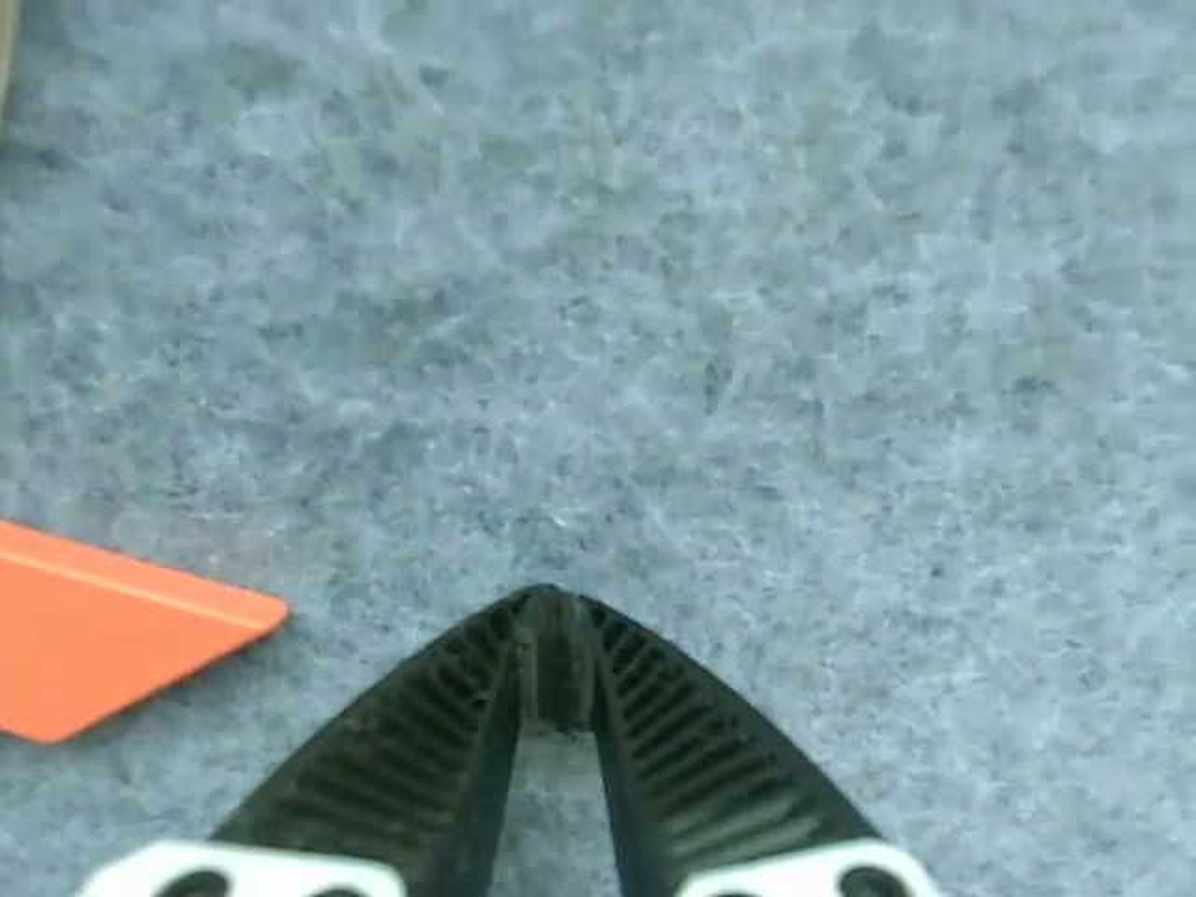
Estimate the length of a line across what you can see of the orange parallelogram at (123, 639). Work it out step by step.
Physical size ≈ 2.1 cm
Edge pixels: (101, 720), (146, 560)
Size in the image = √((146 − 101)² + (720 − 560)²) = 166 px
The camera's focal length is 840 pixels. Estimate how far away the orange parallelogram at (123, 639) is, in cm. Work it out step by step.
Distance from the camera = focal length × physical size ÷ size in the image = 840 × 2.1 ÷ 166 = 10.6 cm
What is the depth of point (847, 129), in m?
0.10
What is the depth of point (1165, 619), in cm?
11.7
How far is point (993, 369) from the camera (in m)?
0.11
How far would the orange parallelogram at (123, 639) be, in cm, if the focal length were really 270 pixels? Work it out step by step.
Distance from the camera = focal length × physical size ÷ size in the image = 270 × 2.1 ÷ 166 = 3.4 cm
